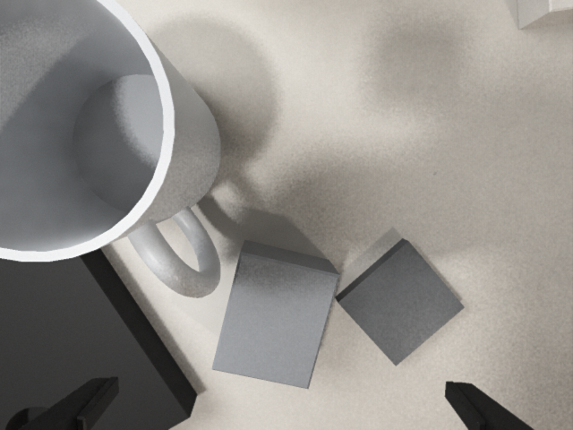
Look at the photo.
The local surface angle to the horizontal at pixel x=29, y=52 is 90 deg.
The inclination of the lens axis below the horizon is 83 deg.
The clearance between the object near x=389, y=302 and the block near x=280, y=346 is 0.01 m.
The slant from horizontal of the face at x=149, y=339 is 90 deg.
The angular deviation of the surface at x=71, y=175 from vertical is 0 deg.
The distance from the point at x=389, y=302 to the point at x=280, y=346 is 0.07 m.
